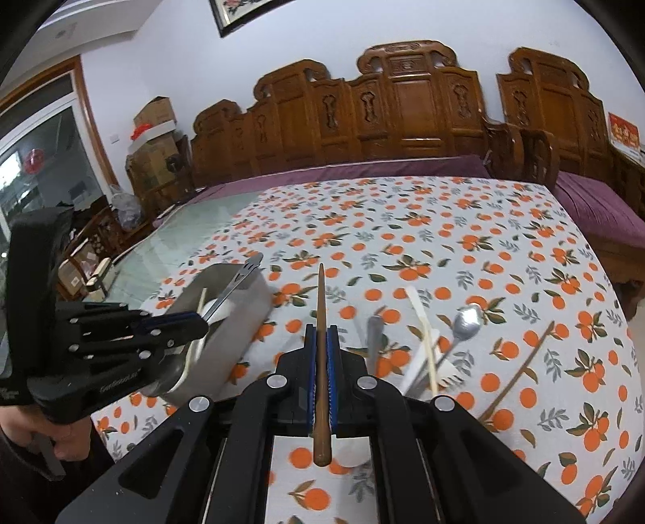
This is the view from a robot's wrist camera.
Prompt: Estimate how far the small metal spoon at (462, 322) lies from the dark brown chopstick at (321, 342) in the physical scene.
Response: 18.1 cm

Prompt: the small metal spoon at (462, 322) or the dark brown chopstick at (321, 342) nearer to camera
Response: The dark brown chopstick

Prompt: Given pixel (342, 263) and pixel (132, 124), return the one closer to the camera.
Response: Pixel (342, 263)

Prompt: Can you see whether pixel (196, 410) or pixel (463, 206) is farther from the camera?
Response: Pixel (463, 206)

